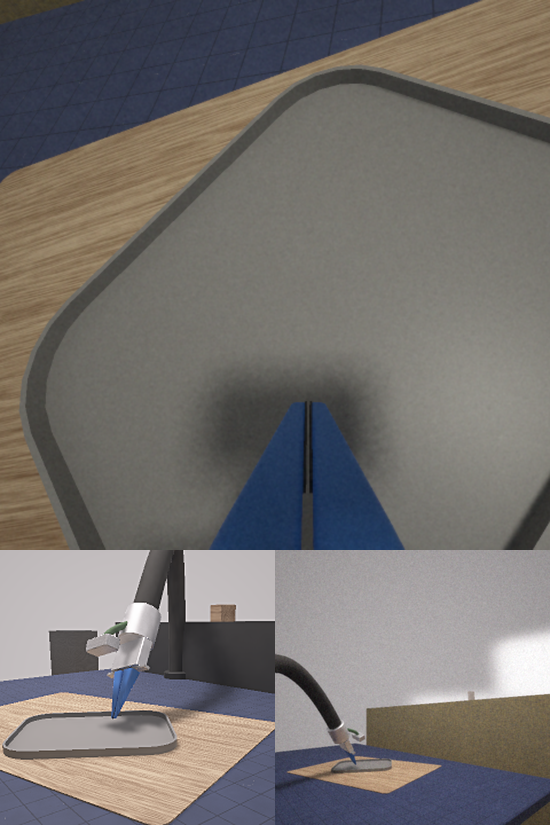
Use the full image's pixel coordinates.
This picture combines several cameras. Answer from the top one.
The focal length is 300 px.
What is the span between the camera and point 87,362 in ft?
0.58

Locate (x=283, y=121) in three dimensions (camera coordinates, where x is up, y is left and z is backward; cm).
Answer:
(10.2, -0.7, -20.3)

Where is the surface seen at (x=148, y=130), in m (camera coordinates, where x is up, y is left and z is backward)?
(0.115, 0.098, -0.255)

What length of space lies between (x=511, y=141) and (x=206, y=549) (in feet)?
0.74

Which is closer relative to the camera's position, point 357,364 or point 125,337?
point 357,364

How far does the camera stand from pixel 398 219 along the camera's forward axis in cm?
14.5

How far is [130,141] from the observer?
25.6 centimetres

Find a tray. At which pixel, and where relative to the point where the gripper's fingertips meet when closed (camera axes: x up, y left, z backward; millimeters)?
(371,303), offset (35, -32, -22)

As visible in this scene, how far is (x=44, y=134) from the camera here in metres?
0.31

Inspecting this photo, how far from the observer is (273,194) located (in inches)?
7.09

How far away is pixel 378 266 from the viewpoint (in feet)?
0.46

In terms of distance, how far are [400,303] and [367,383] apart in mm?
38

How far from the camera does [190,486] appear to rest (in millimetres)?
131

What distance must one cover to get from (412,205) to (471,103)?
0.214ft

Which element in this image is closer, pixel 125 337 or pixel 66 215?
pixel 125 337

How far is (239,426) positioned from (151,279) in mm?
99

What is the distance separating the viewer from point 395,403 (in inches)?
4.52
